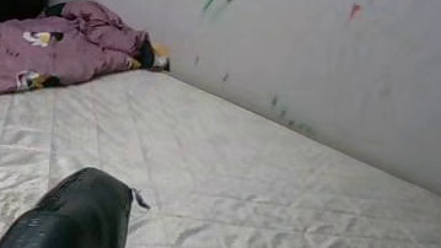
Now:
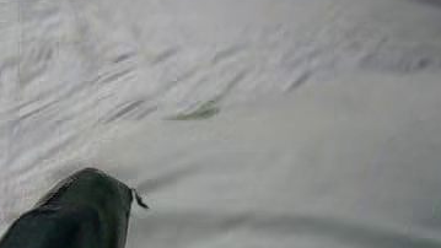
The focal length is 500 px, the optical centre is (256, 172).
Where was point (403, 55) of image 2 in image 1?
[371, 247]
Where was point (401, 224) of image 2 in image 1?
out of view
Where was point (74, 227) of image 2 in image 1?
on the gripper
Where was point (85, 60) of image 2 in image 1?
hidden
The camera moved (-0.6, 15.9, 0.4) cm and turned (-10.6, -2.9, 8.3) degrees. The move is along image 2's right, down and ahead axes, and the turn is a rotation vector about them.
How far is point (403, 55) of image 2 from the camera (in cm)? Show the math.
Same point in image 1: (371, 247)
Lens distortion: small
Without the rotation = (371, 247) rotated by (10.6, 2.9, -8.3) degrees = (400, 135)
Parallax in y = 135 − 55 = 80 px
Pixels from centre = 135 − 172 = -37 px
Depth = (focal length × move down − pixels from centre × move ahead) / parallax = (500 × 15.9 − (-37) × 0.4) / 80 = (7950 − (-14.8)) / 80 = 7964.8 / 80 = 99.6 cm
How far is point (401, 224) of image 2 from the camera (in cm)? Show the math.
Same point in image 1: out of view, so can't triangulate
Depth ≈ 29.5 cm
